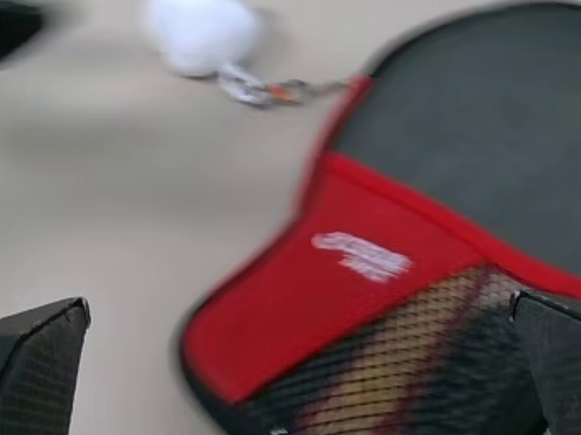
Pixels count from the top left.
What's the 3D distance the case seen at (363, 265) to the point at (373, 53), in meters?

Around 0.162 meters.

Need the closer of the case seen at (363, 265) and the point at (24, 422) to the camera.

Going with the point at (24, 422).

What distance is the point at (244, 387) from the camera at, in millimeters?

I'd say 243 millimeters.

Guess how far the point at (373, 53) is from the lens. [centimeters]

Close to 38.6 centimeters.

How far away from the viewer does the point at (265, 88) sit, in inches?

Estimated at 14.3 inches.

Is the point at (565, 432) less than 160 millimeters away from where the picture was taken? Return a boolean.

True

